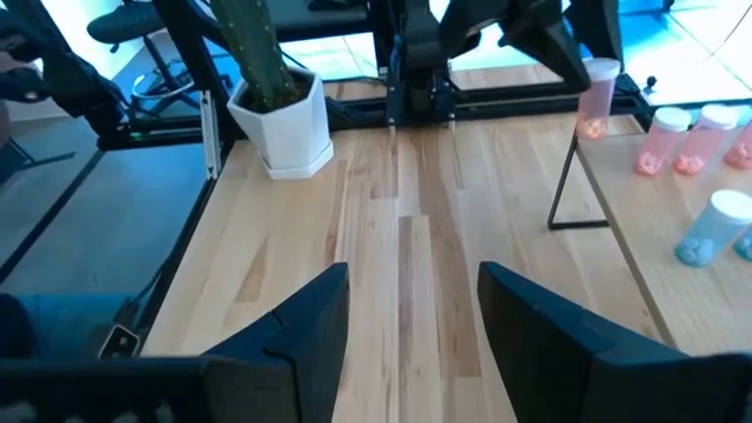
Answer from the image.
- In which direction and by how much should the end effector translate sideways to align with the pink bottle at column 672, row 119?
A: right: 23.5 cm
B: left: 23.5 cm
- A
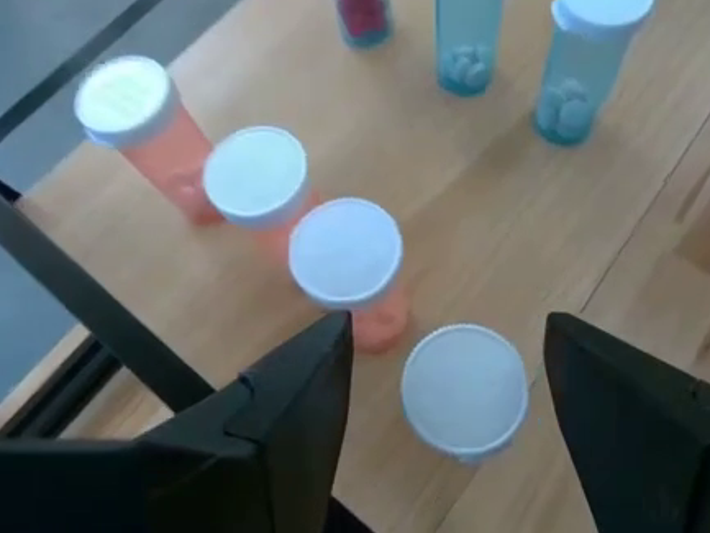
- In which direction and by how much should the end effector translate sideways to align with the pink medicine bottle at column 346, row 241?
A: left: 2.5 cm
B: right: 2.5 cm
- A
